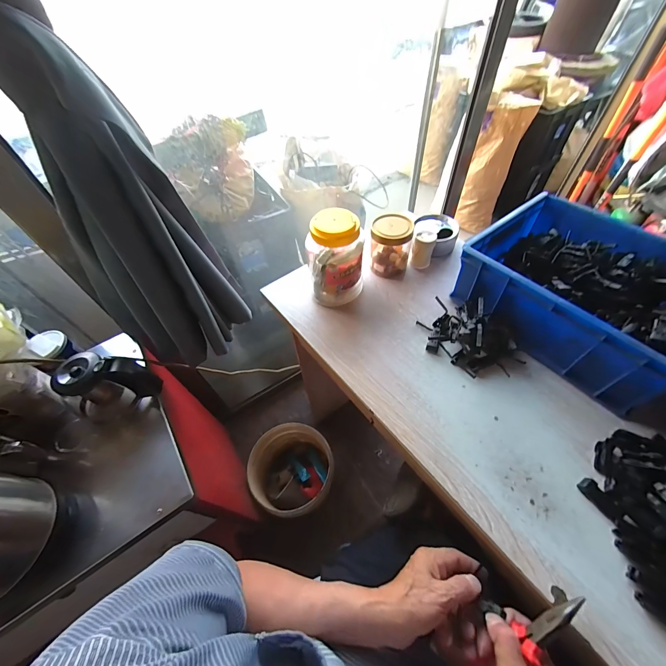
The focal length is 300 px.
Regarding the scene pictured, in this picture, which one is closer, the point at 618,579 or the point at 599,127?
the point at 618,579

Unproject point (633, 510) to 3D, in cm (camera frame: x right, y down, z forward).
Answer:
(36.4, 21.5, 36.1)

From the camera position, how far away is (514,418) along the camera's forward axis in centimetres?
45.8

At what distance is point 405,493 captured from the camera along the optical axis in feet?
1.845

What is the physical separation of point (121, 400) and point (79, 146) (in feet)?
1.349

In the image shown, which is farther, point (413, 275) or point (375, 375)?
point (413, 275)

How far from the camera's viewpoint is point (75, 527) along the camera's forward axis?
17.50 inches

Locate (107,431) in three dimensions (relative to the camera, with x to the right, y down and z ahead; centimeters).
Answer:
(-42.4, 18.5, 56.0)

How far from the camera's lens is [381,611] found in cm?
32.7

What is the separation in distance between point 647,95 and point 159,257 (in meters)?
2.001

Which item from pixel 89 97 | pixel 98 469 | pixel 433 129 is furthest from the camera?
pixel 433 129

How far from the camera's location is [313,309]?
0.616m

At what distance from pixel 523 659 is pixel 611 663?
0.284 feet

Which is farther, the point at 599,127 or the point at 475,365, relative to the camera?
the point at 599,127

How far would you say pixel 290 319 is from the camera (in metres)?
0.598

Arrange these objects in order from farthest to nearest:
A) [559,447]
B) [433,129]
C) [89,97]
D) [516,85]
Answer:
[433,129] → [516,85] → [559,447] → [89,97]

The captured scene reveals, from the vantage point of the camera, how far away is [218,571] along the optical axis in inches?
12.95

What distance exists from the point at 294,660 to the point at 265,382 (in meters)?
1.060

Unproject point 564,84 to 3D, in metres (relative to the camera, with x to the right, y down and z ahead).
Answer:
(1.192, -1.281, 1.534)

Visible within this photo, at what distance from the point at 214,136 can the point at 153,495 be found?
2.698ft

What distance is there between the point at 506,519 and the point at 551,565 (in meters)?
0.058

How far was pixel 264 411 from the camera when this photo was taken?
129.9 cm

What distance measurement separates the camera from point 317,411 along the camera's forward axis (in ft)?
3.609
